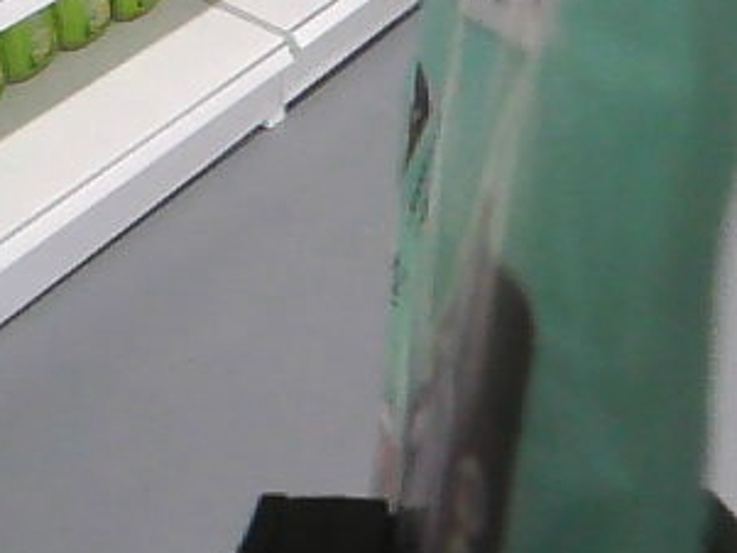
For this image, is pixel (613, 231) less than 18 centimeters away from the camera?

Yes

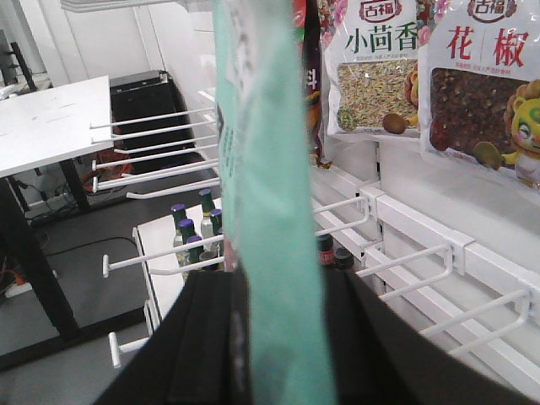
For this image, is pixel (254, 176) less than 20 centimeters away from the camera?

Yes

